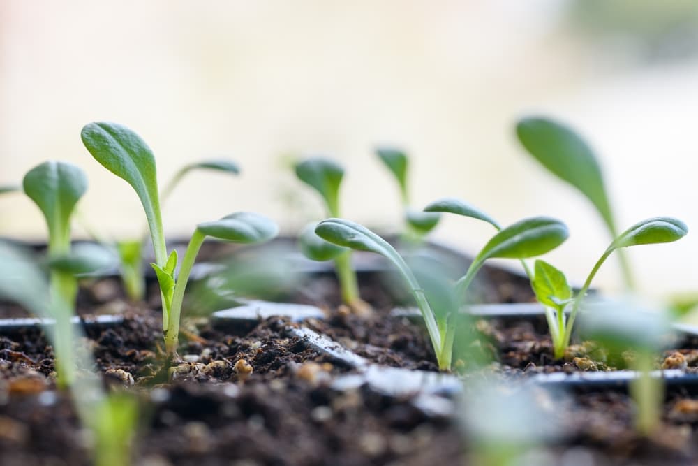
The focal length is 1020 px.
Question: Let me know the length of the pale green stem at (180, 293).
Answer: Approximately 0.8in

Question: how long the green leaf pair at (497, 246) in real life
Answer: Approximately 1.5in

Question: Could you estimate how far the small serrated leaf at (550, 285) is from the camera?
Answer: Approximately 6.9in

